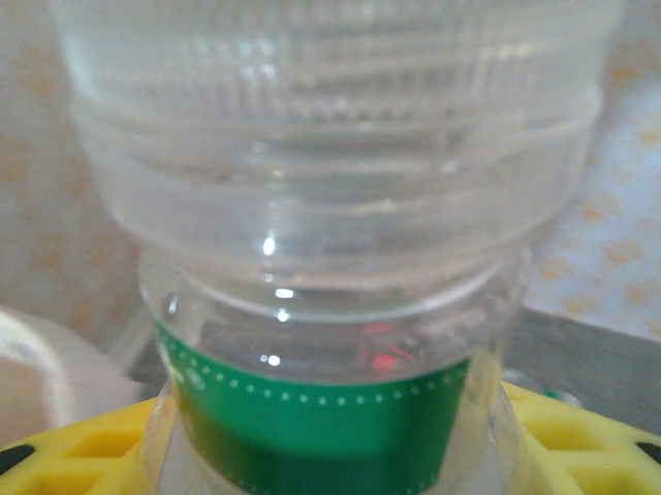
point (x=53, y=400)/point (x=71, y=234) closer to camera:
point (x=53, y=400)
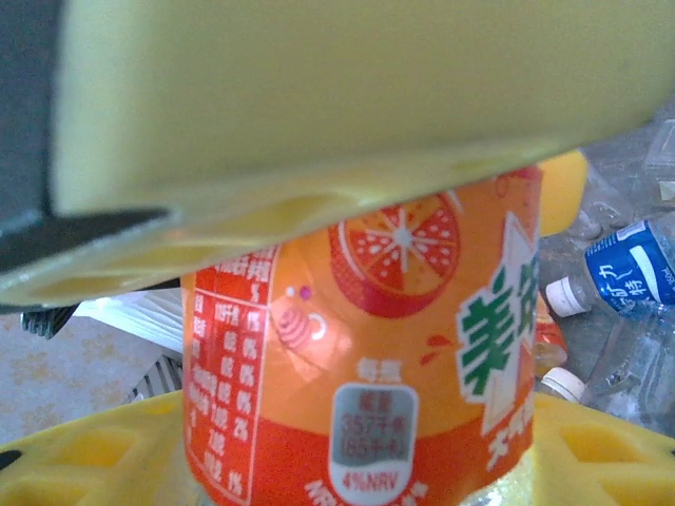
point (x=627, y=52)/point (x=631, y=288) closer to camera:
point (x=627, y=52)
